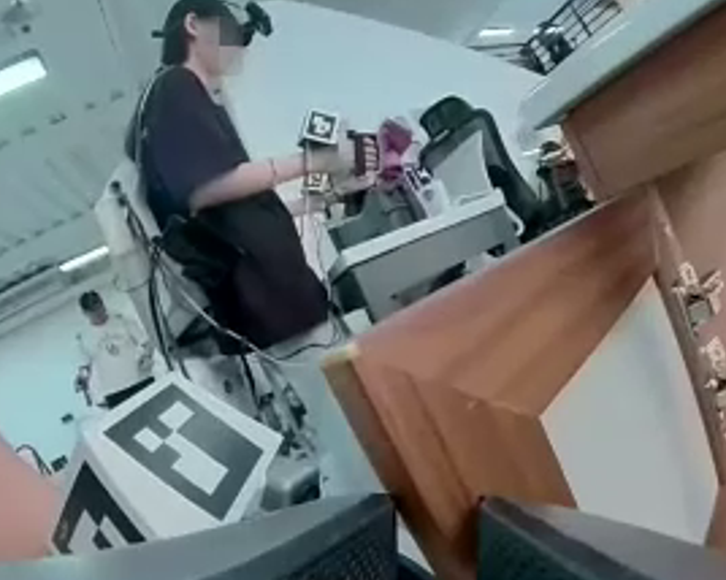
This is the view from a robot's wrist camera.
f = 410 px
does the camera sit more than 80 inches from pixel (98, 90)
yes

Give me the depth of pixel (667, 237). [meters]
around 0.273 meters

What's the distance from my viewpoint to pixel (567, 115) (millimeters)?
around 275 millimeters

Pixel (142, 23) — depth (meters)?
around 2.391 meters

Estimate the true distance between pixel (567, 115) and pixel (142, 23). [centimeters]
around 316.0 centimeters

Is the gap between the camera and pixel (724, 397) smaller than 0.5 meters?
yes

